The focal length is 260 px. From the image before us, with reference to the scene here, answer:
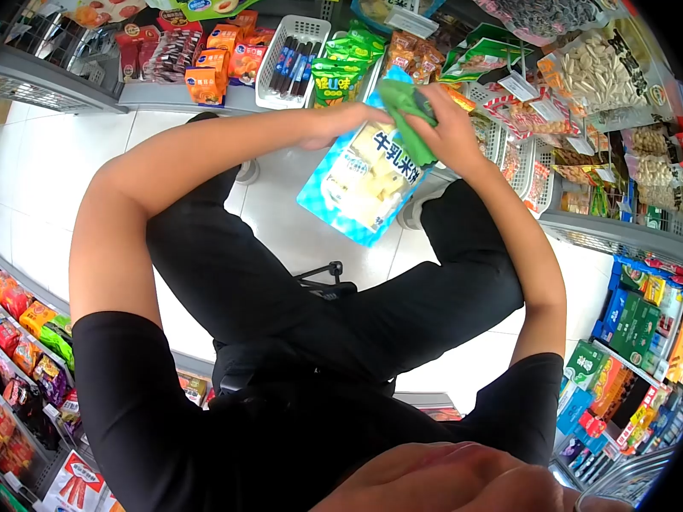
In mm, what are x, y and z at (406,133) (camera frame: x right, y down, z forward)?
(93, -172, 332)

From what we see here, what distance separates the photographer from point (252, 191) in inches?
29.68

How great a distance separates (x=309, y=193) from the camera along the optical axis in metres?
0.358

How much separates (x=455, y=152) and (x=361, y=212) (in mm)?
160

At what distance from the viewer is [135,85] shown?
480 millimetres

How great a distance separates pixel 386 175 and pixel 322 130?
121mm

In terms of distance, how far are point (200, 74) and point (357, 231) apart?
522 millimetres

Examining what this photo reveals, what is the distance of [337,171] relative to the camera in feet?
1.151

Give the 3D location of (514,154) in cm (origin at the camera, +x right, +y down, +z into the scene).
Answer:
(55.3, -31.9, 65.2)

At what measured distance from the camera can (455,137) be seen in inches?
10.96

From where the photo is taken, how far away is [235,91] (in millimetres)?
557

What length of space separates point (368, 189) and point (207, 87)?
0.484m

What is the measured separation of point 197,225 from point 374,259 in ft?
2.120

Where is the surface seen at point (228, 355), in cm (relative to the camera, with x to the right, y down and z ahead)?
(-19.9, 17.8, 41.1)

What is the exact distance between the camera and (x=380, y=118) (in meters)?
0.322

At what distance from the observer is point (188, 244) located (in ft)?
0.890

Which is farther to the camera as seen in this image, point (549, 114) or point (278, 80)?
point (278, 80)

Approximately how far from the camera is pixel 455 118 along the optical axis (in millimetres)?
275

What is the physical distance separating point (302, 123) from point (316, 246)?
0.565 m
